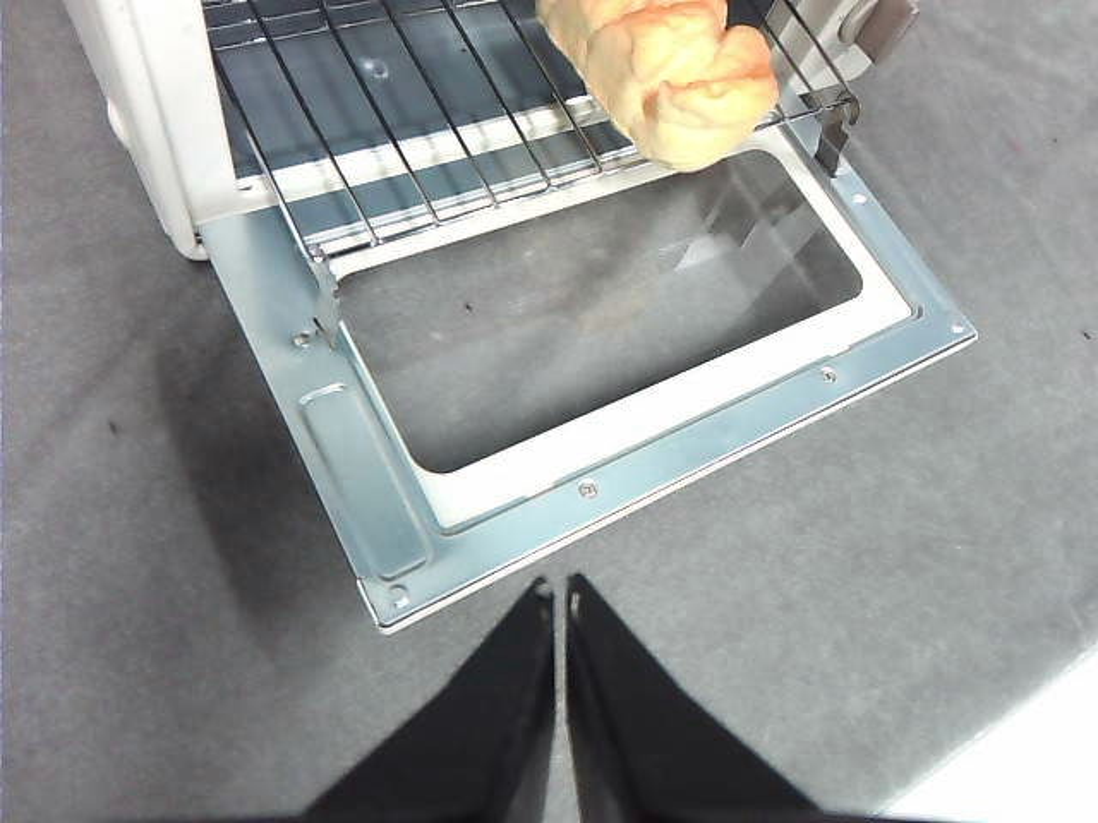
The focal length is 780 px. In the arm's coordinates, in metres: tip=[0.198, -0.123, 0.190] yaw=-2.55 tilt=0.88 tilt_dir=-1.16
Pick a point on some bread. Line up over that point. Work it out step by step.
Bread: at (683, 84)
Where the gripper would land: (465, 711)
Gap right in the image ~ 0.055 m
Gap up in the image ~ 0.195 m
Image right, in the arm's axes = (cos(yaw), sin(yaw)) = (cos(-2.55), sin(-2.55)) = (-0.830, -0.558)
Image up, in the arm's axes = (-sin(yaw), cos(yaw)) = (0.558, -0.830)
Move = gap right * image right + gap up * image up = 0.055 * (-0.830, -0.558) + 0.195 * (0.558, -0.830) = (0.063, -0.193) m
Target = tip + move = (0.198, -0.123) + (0.063, -0.193) = (0.261, -0.316) m
Distance to move = sqrt(0.063**2 + (-0.193)**2) = 0.203 m
Lined up already (within 0.02 m)? 0.203 >= 0.02, so no
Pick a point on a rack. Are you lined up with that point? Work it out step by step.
Rack: at (352, 93)
Where the gripper would land: (465, 711)
Gap right in the image ~ -0.067 m
Gap up in the image ~ 0.243 m
Image right, in the arm's axes = (cos(yaw), sin(yaw)) = (cos(-2.55), sin(-2.55)) = (-0.830, -0.558)
Image up, in the arm's axes = (-sin(yaw), cos(yaw)) = (0.558, -0.830)
Move = gap right * image right + gap up * image up = -0.067 * (-0.830, -0.558) + 0.243 * (0.558, -0.830) = (0.191, -0.164) m
Target = tip + move = (0.198, -0.123) + (0.191, -0.164) = (0.389, -0.287) m
Distance to move = sqrt(0.191**2 + (-0.164)**2) = 0.252 m
Lined up (within 0.02 m)? 0.252 >= 0.02, so no
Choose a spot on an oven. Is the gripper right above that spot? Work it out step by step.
Oven: at (517, 330)
Where the gripper would land: (465, 711)
Gap right in the image ~ 0.013 m
Gap up in the image ~ 0.160 m
Image right, in the arm's axes = (cos(yaw), sin(yaw)) = (cos(-2.55), sin(-2.55)) = (-0.830, -0.558)
Image up, in the arm's axes = (-sin(yaw), cos(yaw)) = (0.558, -0.830)
Move = gap right * image right + gap up * image up = 0.013 * (-0.830, -0.558) + 0.160 * (0.558, -0.830) = (0.078, -0.140) m
Target = tip + move = (0.198, -0.123) + (0.078, -0.140) = (0.276, -0.263) m
Distance to move = sqrt(0.078**2 + (-0.140)**2) = 0.160 m
Lined up (within 0.02 m)? 0.160 >= 0.02, so no
